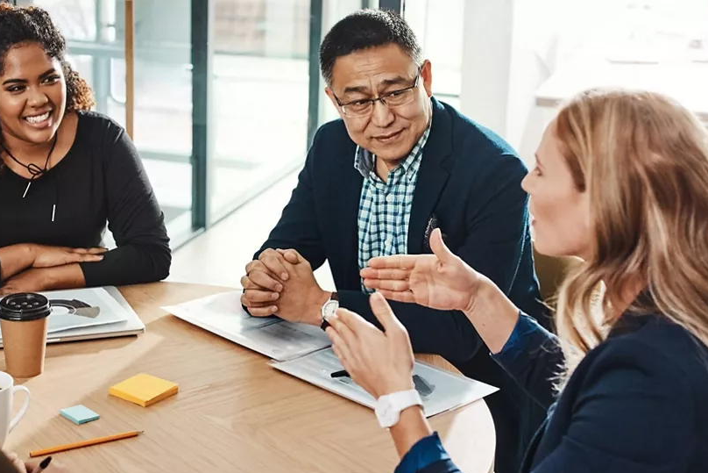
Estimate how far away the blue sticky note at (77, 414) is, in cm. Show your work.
Edges: (59, 411), (99, 416)
Real span across the view ~ 6.2 cm
Span in the image = sqrt((99 - 59)**2 + (416 - 411)**2) = 40 px
Focal length ~ 1170 px
Depth = focal length * real span / span in the image = 1170 * 6.2 / 40 = 181.3 cm
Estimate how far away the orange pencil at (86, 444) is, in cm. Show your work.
Edges: (28, 455), (142, 431)
Real span across the view ~ 16.6 cm
Span in the image = sqrt((142 - 28)**2 + (455 - 431)**2) = 116 px
Depth = focal length * real span / span in the image = 1170 * 16.6 / 116 = 167.4 cm
